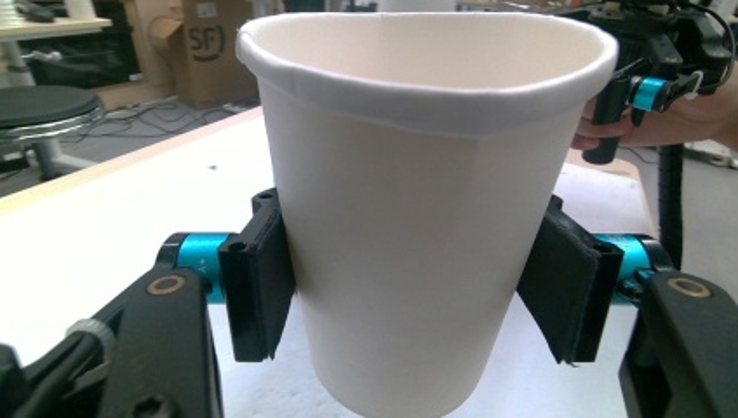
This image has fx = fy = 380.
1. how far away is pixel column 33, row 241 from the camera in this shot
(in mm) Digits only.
292
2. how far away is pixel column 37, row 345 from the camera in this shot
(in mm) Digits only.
216
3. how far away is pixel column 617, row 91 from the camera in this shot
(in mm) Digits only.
200
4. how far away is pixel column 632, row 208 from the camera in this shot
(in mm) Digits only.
401
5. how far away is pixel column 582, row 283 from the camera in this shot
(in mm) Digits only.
73
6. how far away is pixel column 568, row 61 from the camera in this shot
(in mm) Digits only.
78
